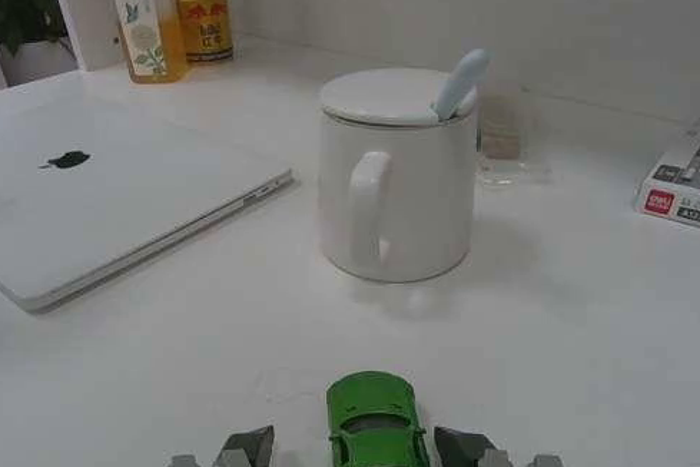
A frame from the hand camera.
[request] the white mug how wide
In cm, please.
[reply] approx. 8.2 centimetres
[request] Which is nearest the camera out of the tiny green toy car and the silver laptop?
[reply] the tiny green toy car
